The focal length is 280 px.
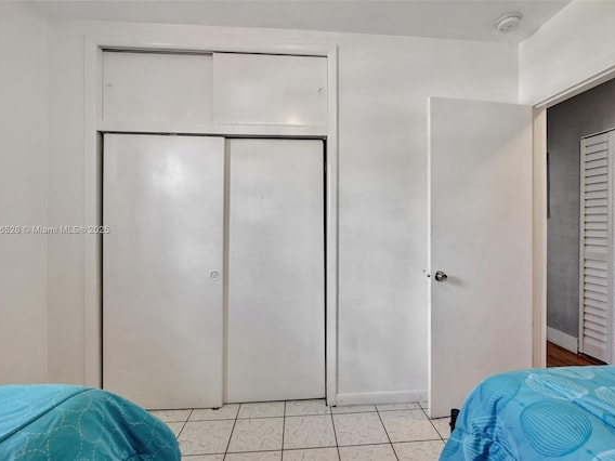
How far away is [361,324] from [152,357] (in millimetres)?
1377

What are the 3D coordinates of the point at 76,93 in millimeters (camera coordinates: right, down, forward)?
(-1436, -854, 1827)

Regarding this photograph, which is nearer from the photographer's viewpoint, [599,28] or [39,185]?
[599,28]

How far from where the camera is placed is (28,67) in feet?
5.60

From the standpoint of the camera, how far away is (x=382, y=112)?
189cm

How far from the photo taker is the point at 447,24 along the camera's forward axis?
1.75m

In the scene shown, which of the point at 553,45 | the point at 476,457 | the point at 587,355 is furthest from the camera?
the point at 587,355

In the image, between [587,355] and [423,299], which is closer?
[423,299]

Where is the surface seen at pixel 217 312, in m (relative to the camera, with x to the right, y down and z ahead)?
(-0.59, 0.53, 1.89)

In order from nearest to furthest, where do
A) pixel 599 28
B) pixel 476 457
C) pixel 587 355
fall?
1. pixel 476 457
2. pixel 599 28
3. pixel 587 355

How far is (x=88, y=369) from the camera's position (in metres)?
1.85

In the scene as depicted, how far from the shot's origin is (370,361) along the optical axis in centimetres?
190

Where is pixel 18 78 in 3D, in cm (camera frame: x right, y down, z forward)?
(-161, -85, 165)

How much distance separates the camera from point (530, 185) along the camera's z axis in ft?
5.86

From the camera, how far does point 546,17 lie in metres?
1.66

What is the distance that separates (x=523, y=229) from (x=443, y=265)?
1.95 feet

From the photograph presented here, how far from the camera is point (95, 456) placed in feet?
2.46

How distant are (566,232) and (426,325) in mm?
1895

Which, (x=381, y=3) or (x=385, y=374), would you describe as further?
(x=385, y=374)

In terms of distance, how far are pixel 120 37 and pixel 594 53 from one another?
269 cm

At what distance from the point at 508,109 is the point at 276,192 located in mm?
1579

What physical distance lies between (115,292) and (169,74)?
1458 mm

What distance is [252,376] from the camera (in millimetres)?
1932
